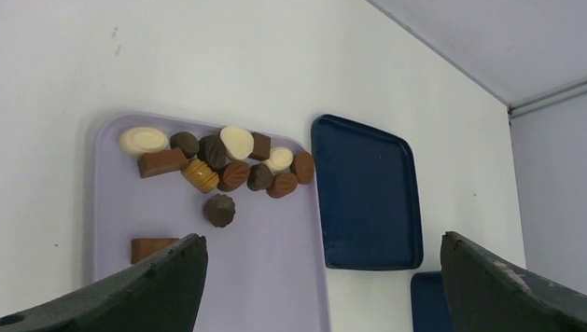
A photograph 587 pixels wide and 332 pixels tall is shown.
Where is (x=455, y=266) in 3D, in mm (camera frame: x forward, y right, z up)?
(123, 52, -32)

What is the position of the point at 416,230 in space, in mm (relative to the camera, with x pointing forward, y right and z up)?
(546, 172, -91)

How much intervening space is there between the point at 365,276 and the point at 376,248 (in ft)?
0.132

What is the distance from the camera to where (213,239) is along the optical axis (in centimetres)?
36.8

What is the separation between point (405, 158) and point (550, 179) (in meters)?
0.472

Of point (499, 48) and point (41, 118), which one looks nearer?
point (41, 118)

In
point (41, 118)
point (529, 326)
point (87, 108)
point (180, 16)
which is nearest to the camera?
point (529, 326)

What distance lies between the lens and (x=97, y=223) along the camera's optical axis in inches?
12.29

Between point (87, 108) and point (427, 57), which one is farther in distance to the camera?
point (427, 57)

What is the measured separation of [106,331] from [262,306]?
0.313 metres

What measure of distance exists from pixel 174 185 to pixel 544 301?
1.063 ft

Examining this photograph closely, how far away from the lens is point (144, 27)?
388mm

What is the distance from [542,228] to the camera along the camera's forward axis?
814 mm

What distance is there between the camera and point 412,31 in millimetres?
701

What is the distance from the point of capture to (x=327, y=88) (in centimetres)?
51.9

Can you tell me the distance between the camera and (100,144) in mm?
331

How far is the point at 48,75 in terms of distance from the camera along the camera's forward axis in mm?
328

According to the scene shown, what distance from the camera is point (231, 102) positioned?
1.389 feet

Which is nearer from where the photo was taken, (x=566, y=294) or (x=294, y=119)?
(x=566, y=294)

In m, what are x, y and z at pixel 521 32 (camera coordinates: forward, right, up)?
(0.702, 0.410, 0.241)

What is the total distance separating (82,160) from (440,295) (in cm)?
41.3

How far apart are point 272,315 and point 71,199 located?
7.84 inches

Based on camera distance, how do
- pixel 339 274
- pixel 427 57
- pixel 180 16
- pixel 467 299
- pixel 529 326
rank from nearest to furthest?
pixel 529 326 < pixel 467 299 < pixel 180 16 < pixel 339 274 < pixel 427 57
